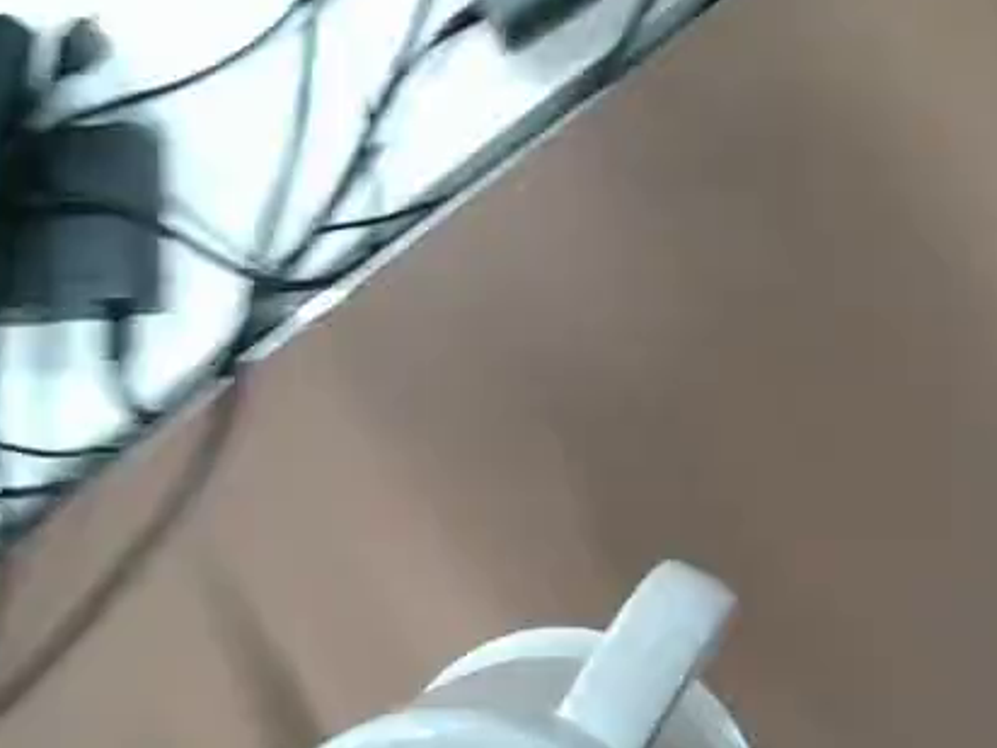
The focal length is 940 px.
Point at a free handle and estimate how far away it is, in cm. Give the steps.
Pixel: (669, 630)
Endpoints: (608, 627), (688, 681)
Size in the image = √((688 - 608)² + (681 - 627)²) = 97 px
Real size ≈ 1.3 cm
Distance = focal length · real size / size in the image = 940 · 1.3 / 97 = 12.6 cm
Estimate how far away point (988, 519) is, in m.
0.387
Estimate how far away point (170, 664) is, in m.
0.430
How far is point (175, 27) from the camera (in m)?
0.456
